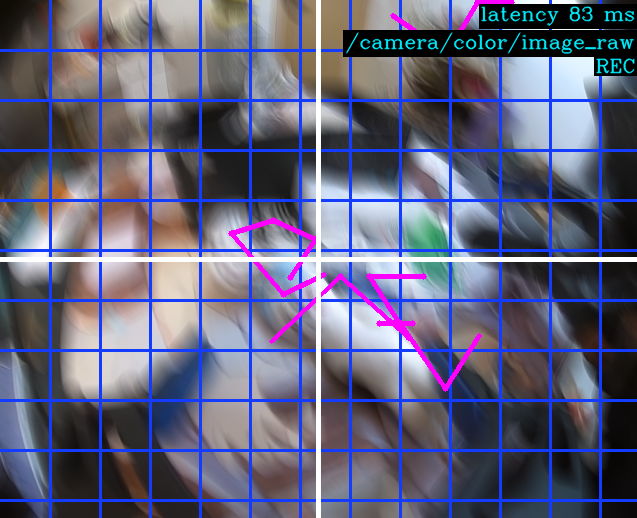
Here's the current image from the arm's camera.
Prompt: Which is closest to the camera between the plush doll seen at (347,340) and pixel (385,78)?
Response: plush doll seen at (347,340)

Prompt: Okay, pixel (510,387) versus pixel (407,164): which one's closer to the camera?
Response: pixel (510,387)

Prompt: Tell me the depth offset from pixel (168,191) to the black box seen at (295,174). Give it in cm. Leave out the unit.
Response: -4.6

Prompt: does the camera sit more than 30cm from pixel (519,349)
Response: No

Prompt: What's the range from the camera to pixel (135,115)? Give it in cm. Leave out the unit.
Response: 115.8

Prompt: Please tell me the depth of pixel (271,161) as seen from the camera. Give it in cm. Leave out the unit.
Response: 14.0

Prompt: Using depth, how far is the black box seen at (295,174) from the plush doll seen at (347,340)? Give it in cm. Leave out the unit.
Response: 10.7

